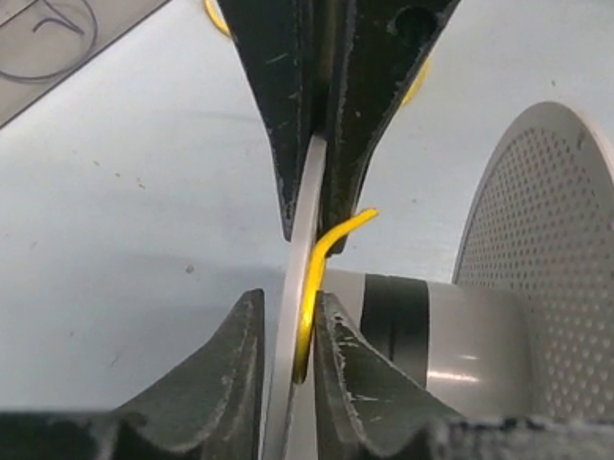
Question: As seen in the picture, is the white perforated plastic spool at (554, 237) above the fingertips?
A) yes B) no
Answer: A

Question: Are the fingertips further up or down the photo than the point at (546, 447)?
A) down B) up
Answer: B

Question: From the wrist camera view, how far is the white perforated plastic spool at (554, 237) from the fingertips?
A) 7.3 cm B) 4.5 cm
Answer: A

